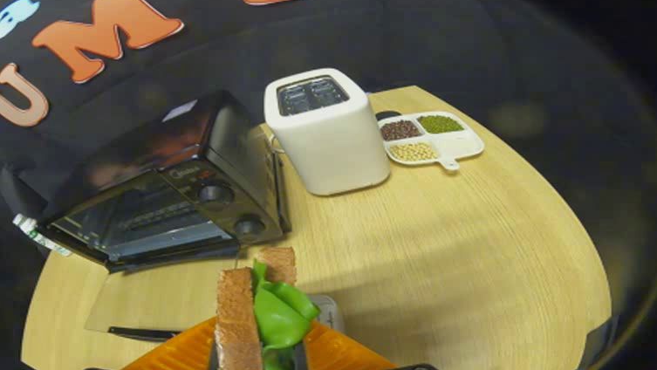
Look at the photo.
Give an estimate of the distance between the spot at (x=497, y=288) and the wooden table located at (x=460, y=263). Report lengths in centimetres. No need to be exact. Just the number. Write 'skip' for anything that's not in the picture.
5

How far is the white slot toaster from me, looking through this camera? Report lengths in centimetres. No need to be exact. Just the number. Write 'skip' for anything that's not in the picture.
29

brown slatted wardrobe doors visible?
No

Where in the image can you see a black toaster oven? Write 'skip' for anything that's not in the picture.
(x=208, y=158)

